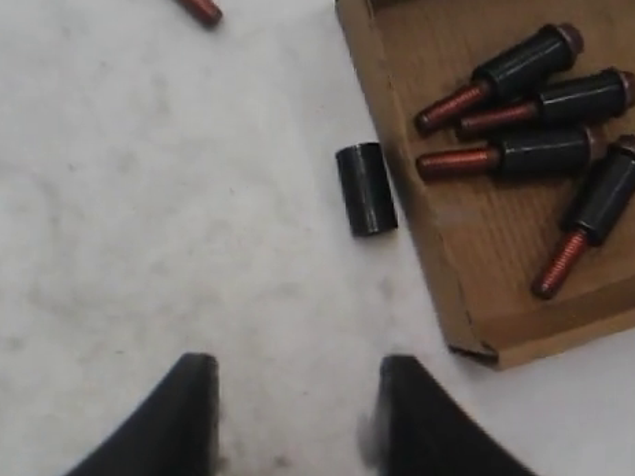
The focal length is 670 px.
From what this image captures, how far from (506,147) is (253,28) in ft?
0.359

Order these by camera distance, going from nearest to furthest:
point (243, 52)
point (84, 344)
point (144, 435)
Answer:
point (144, 435)
point (84, 344)
point (243, 52)

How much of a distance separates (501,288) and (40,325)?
171 millimetres

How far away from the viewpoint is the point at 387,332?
0.257 metres

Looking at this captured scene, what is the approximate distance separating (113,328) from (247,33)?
124 mm

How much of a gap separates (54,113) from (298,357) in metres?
0.128

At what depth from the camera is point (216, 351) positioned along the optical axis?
0.245 metres

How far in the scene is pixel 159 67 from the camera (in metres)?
0.256

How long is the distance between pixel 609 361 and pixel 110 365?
0.629 ft

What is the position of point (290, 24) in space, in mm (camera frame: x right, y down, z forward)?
(-11, -86, 267)

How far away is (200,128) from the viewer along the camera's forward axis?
25.5cm

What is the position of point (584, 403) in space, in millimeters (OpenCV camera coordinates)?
(104, 64, 268)

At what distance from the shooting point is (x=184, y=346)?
0.243m

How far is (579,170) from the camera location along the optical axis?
266 millimetres

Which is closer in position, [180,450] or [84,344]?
[180,450]

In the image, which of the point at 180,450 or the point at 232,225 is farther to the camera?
the point at 232,225

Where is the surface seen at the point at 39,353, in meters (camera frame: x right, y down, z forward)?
(-0.097, 0.040, 0.234)

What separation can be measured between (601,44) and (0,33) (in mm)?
241

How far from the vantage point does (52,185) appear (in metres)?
0.243

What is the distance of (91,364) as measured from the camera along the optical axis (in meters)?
0.237

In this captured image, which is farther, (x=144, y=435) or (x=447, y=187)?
(x=447, y=187)

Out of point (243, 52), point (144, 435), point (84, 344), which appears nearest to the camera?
point (144, 435)

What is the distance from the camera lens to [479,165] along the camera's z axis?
0.259m
